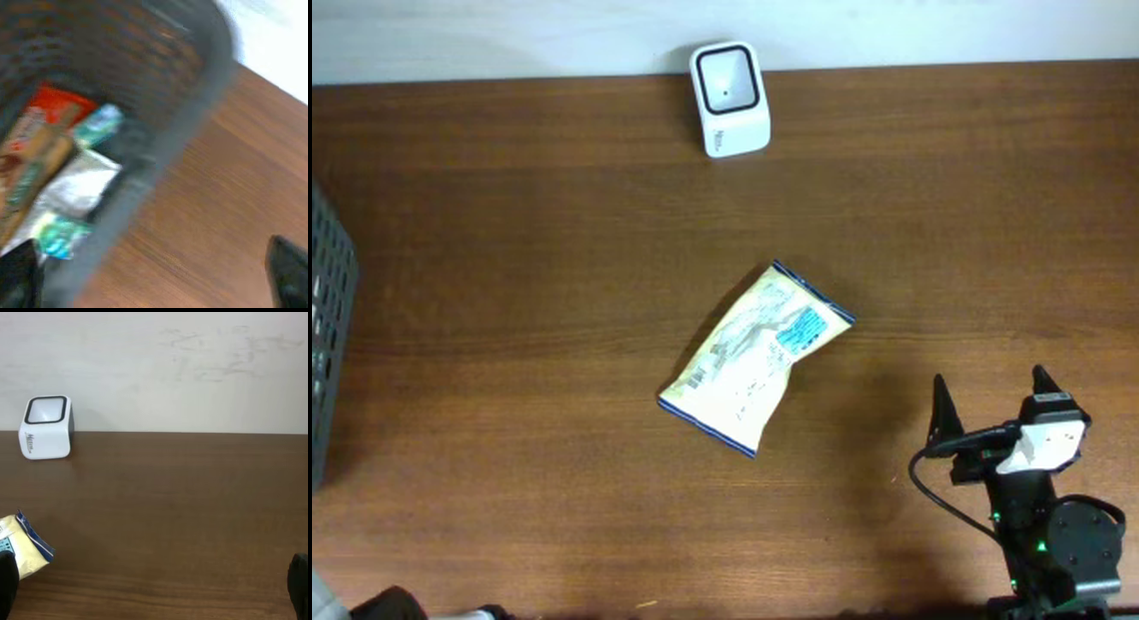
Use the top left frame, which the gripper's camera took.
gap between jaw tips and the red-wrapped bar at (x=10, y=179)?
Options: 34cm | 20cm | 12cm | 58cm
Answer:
34cm
